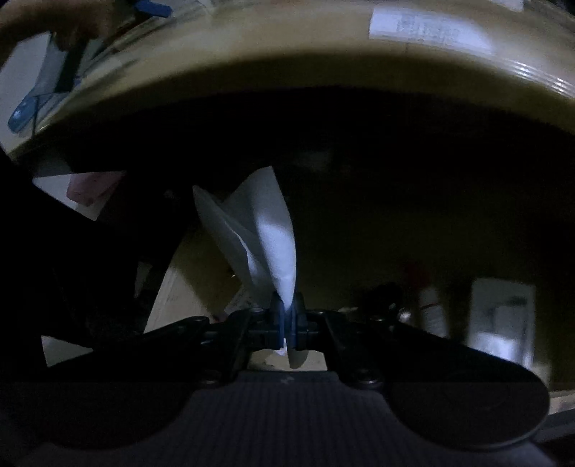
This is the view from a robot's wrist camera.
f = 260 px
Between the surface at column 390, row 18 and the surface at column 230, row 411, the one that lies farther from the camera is the surface at column 390, row 18.
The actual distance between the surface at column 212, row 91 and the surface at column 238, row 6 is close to 87mm.
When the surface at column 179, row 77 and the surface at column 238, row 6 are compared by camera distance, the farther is the surface at column 238, row 6.
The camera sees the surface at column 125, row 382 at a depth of 47mm.
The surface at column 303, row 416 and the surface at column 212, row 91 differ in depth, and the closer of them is the surface at column 303, row 416.
